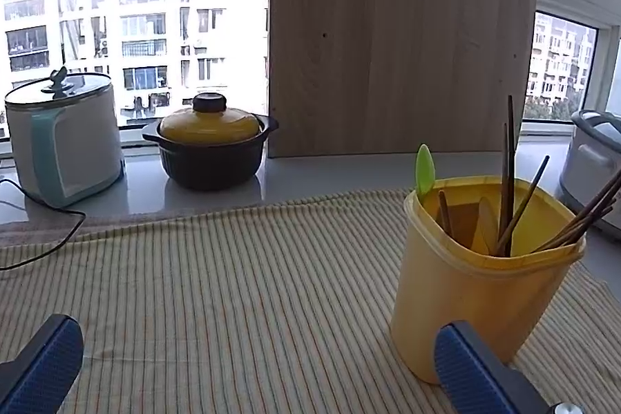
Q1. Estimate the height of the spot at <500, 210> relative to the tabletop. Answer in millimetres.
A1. 118 millimeters

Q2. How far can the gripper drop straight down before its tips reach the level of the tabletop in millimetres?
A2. 190 millimeters

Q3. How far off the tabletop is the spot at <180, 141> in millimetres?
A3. 71 millimeters

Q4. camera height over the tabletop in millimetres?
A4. 284 millimeters

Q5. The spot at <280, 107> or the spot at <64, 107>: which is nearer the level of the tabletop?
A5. The spot at <280, 107>

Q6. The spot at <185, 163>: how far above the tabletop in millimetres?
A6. 43 millimeters

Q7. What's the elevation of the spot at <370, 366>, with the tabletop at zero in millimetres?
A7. 0 millimeters

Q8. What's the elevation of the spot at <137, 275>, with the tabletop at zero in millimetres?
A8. 0 millimeters

